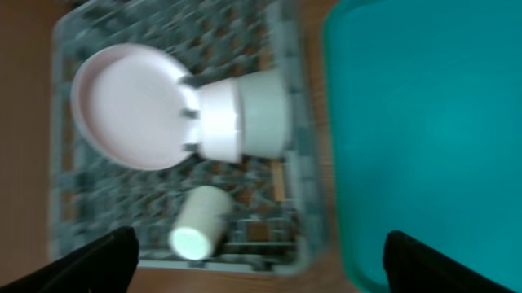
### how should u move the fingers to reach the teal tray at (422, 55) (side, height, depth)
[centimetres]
Right 21.0 cm, up 2.9 cm, forward 29.0 cm

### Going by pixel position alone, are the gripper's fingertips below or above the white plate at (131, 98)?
Below

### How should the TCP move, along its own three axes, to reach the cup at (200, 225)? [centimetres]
Left 8.3 cm, down 17.9 cm, forward 20.3 cm

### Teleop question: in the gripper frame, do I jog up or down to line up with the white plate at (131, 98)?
Down

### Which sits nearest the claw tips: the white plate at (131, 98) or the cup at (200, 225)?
The cup

